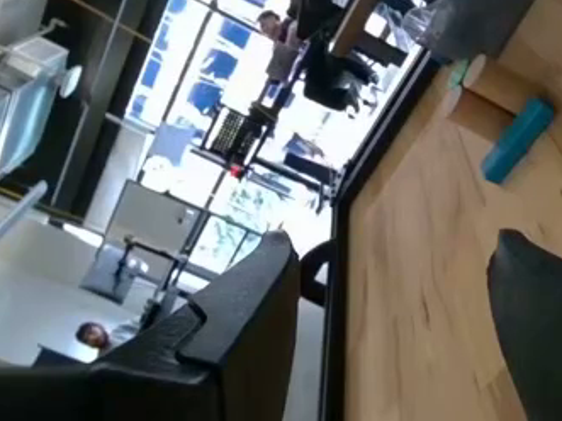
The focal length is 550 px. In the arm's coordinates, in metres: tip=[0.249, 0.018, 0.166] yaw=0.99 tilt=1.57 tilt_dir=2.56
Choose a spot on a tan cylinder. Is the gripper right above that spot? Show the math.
Tan cylinder: at (469, 111)
Spot straight below the gripper: right of the image
Gap right in the image: about -0.006 m
Gap up in the image: about 0.353 m
Image right, in the arm's axes = (cos(yaw), sin(yaw)) = (cos(0.99), sin(0.99)) = (0.549, 0.836)
Image up, in the arm's axes = (-sin(yaw), cos(yaw)) = (-0.836, 0.549)
Move = gap right * image right + gap up * image up = -0.006 * (0.549, 0.836) + 0.353 * (-0.836, 0.549) = (-0.298, 0.189) m
Target = tip + move = (0.249, 0.018) + (-0.298, 0.189) = (-0.049, 0.207) m
Length of the move = sqrt((-0.298)^2 + 0.189^2) = 0.353 m
Lined up (within 0.02 m)? 0.353 >= 0.02, so no
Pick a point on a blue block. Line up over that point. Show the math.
Blue block: at (530, 124)
Spot straight below the gripper: right of the image
Gap right in the image: about 0.013 m, ignoring height (the point only appears left of the landing spot because of the viewpoint)
Gap up in the image: about 0.291 m
Image right, in the arm's axes = (cos(yaw), sin(yaw)) = (cos(0.99), sin(0.99)) = (0.549, 0.836)
Image up, in the arm's axes = (-sin(yaw), cos(yaw)) = (-0.836, 0.549)
Move = gap right * image right + gap up * image up = 0.013 * (0.549, 0.836) + 0.291 * (-0.836, 0.549) = (-0.236, 0.171) m
Target = tip + move = (0.249, 0.018) + (-0.236, 0.171) = (0.013, 0.189) m
Length of the move = sqrt((-0.236)^2 + 0.171^2) = 0.291 m
Lined up before the move (within 0.02 m)? 0.291 >= 0.02, so no
